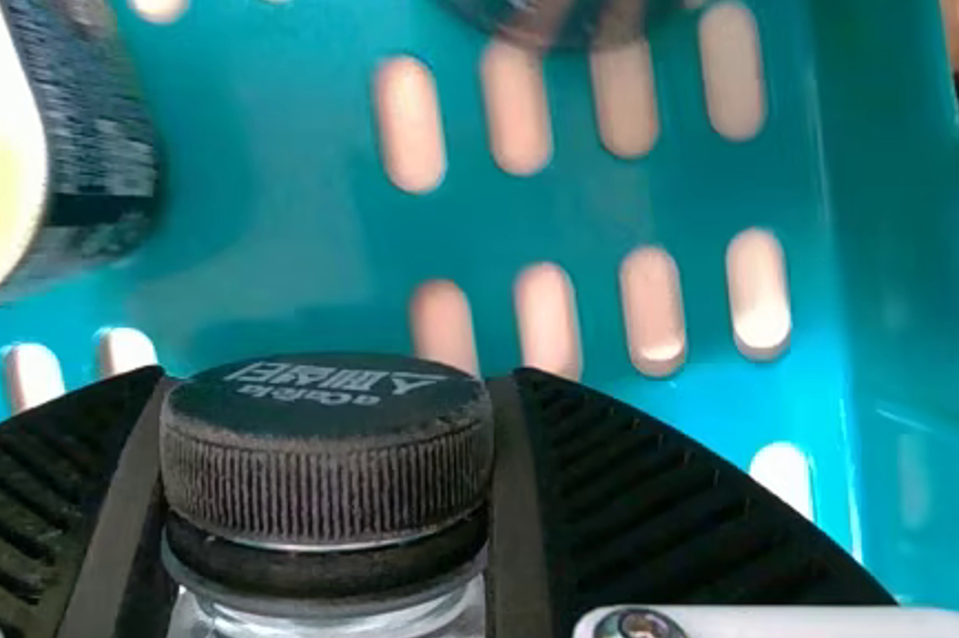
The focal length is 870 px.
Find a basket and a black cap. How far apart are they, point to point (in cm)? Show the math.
Basket: pixel (816, 351), depth ≈ 14.6 cm
Black cap: pixel (315, 470), depth ≈ 9.0 cm
Offset in the image plane ≈ 8.0 cm
Depth offset = 14.6 - 9.0 = 5.6 cm
Total distance = sqrt(offset in the image plane^2 + depth offset^2) = sqrt(8.0^2 + 5.6^2) = 9.8 cm
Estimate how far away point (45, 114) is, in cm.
10.1
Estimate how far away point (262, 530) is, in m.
0.09
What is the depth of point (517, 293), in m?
0.15
